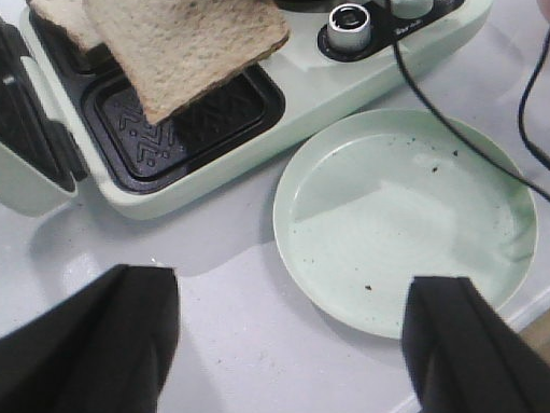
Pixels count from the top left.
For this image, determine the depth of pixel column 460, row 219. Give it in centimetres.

Somewhere near 38.5 centimetres.

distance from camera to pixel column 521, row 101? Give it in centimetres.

Its depth is about 43.2 centimetres.

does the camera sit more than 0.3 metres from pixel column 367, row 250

yep

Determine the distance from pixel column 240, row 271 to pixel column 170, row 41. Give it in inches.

approx 6.6 inches

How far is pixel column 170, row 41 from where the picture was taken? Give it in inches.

That's 13.5 inches.

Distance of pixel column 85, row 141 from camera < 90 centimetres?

yep

